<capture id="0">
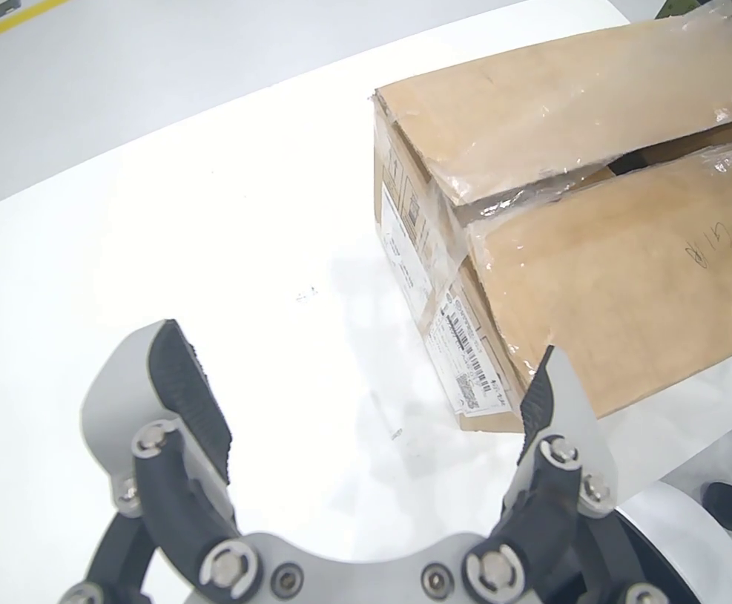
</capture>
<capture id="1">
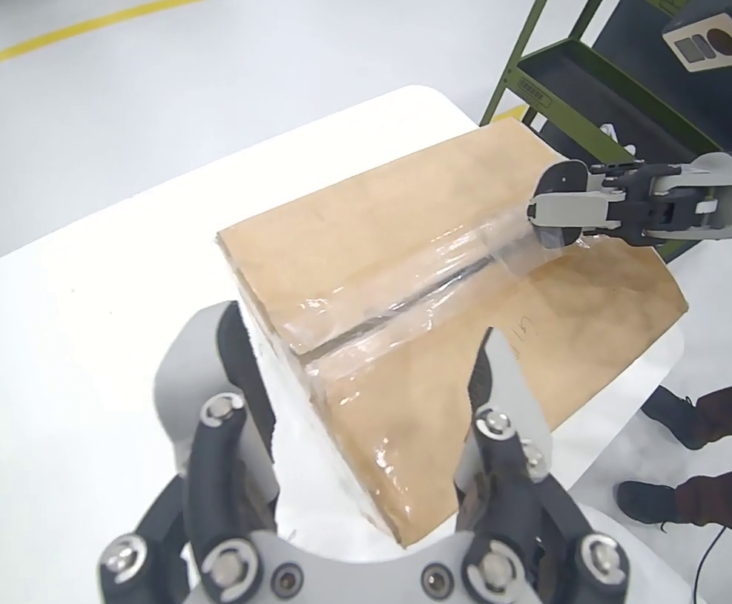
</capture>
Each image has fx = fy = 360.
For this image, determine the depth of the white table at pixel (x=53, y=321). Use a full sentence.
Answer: The white table at pixel (x=53, y=321) is at a depth of 37.6 cm.
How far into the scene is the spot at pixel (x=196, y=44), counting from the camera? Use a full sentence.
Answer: The spot at pixel (x=196, y=44) appears at a camera distance of 160.0 cm.
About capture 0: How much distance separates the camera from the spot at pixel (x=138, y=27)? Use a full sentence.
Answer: Seen from the camera, the spot at pixel (x=138, y=27) lies at a depth of 139.2 cm.
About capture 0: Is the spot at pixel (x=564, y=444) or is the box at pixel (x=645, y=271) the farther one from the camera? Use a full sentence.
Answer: As for the spot at pixel (x=564, y=444) and the box at pixel (x=645, y=271), the farther away is the box at pixel (x=645, y=271).
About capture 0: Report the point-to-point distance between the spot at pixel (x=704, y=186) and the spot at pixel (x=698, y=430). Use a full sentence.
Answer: From the spot at pixel (x=704, y=186) to the spot at pixel (x=698, y=430) it is 25.3 cm.
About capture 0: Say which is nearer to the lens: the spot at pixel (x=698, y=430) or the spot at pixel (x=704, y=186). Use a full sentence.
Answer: When the spot at pixel (x=698, y=430) and the spot at pixel (x=704, y=186) are compared by distance to the camera, the closer is the spot at pixel (x=704, y=186).
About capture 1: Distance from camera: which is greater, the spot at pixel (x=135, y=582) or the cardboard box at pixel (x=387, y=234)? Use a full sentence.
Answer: Of the pair the spot at pixel (x=135, y=582) and the cardboard box at pixel (x=387, y=234), the one farther out is the cardboard box at pixel (x=387, y=234).
